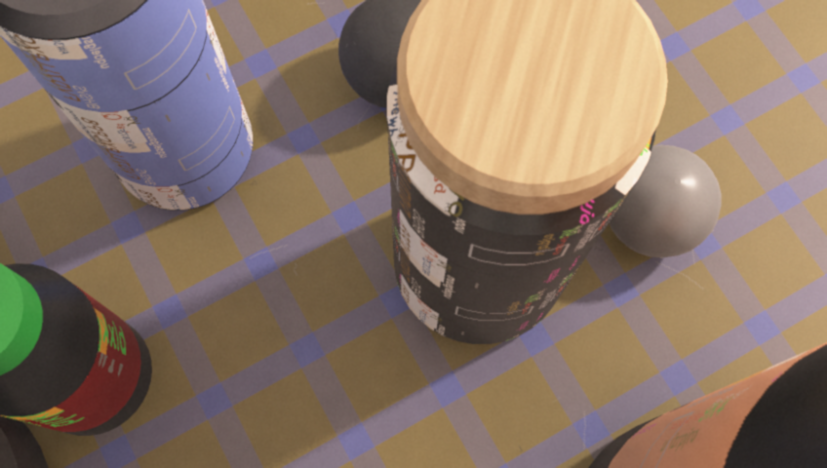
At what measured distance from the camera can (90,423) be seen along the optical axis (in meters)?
0.299

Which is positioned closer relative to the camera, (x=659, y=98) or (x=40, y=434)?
(x=659, y=98)

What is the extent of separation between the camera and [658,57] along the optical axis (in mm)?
194

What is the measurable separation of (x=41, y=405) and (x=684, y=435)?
172 mm

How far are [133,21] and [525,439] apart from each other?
18.9cm

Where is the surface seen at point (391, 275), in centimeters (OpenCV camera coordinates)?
(-0.8, 1.5, 33.8)

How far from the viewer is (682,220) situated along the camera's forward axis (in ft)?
1.011

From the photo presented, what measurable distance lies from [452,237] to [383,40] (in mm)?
124

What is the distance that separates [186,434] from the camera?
321mm

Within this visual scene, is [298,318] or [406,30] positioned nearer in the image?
[406,30]

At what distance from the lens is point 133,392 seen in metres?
0.310

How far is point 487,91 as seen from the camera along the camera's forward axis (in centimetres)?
19.1

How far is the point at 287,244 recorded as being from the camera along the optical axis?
1.121 feet

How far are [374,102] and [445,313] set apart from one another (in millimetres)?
91

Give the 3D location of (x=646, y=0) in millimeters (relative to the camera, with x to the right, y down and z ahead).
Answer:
(94, -95, 374)

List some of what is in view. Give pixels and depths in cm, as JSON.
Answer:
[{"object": "jar", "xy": [513, 151], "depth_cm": 18.7}]

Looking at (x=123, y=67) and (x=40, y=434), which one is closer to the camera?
(x=123, y=67)

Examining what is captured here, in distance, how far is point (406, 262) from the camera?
11.01 inches
